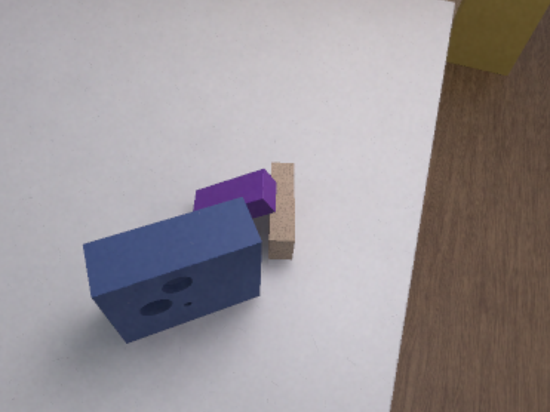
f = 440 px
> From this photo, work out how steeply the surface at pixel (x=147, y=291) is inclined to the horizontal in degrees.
90 degrees
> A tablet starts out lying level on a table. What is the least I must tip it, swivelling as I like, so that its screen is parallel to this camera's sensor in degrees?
34 degrees
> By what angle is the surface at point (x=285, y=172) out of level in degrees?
0 degrees
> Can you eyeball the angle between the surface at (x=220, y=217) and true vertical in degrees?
90 degrees
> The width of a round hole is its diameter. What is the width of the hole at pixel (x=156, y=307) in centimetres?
3.3 cm
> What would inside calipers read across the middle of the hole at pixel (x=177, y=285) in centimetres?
3.0 cm
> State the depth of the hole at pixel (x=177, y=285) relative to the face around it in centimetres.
0.9 cm
